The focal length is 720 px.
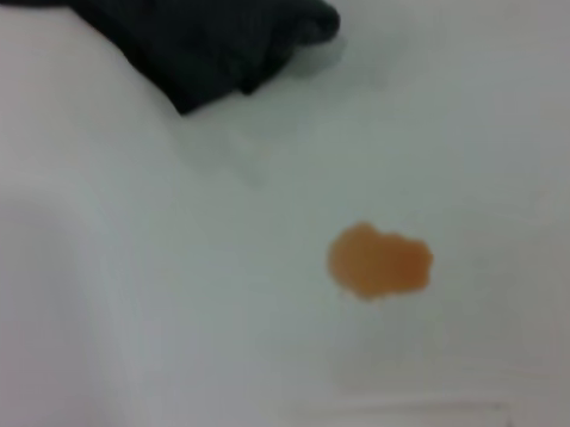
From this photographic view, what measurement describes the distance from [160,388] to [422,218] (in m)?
0.121

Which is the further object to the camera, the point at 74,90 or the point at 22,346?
the point at 74,90

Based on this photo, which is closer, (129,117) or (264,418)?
(264,418)

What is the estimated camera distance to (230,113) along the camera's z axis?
12.34 inches

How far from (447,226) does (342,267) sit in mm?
47

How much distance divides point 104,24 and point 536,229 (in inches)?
8.17

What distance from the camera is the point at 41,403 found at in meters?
0.260

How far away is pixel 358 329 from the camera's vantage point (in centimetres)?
26.9

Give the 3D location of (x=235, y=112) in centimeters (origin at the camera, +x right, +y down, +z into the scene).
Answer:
(-2.1, -4.3, 31.4)

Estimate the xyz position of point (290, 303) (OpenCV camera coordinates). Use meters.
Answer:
(0.002, 0.034, 0.274)

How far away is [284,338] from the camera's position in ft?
0.878

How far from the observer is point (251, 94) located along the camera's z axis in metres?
0.318

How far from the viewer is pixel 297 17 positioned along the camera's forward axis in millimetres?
297

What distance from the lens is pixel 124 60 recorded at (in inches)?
12.93

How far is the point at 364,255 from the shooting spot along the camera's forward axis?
282 mm

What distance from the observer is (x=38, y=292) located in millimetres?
279

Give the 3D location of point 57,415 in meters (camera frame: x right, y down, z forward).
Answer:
(-0.080, 0.071, 0.258)

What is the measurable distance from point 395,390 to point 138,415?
9.2 cm

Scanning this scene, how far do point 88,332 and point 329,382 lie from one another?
0.091m

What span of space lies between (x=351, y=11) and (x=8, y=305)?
0.198 metres

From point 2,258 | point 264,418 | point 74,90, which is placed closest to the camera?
point 264,418

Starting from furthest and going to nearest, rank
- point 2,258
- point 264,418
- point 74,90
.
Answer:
point 74,90, point 2,258, point 264,418

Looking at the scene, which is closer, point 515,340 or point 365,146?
point 515,340
